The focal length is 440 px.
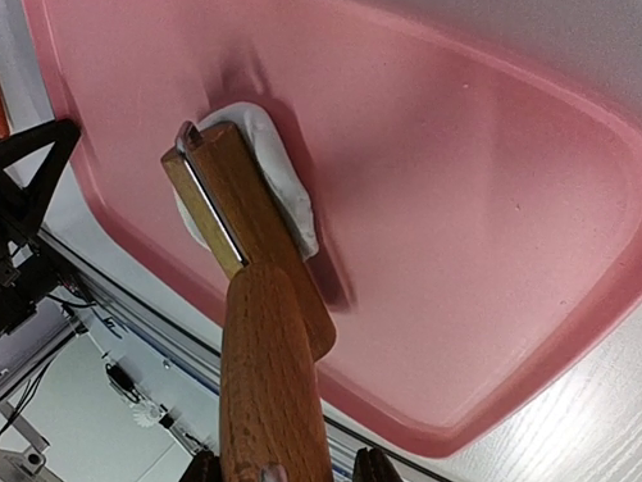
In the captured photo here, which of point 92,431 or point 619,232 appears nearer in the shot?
point 619,232

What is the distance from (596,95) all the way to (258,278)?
0.10 m

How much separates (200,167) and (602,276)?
126mm

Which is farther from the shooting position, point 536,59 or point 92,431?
point 92,431

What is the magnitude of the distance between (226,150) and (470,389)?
14.3 cm

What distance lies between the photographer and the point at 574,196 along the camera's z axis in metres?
0.10

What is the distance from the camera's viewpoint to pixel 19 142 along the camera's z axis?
0.23 metres

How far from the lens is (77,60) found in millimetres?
209

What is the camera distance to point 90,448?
1472 millimetres

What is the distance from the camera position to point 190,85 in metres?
0.17

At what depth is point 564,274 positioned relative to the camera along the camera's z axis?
0.392 feet

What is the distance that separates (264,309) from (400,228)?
0.06 m

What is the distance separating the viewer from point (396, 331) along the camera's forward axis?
0.617 feet

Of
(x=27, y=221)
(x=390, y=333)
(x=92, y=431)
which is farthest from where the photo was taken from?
(x=92, y=431)

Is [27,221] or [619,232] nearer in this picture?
[619,232]

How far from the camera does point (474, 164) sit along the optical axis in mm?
117

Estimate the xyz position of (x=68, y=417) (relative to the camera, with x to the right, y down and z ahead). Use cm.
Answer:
(-95.6, 67.5, 140.2)

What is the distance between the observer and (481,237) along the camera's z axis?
131mm

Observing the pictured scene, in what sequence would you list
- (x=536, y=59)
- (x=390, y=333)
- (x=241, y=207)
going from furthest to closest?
1. (x=390, y=333)
2. (x=241, y=207)
3. (x=536, y=59)

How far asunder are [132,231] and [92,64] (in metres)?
0.14

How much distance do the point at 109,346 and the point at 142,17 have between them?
0.76 metres

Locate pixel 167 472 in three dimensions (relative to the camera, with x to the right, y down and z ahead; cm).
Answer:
(-68.2, 104.4, 171.9)

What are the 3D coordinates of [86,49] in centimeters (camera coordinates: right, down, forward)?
(-12.3, -10.3, 19.7)
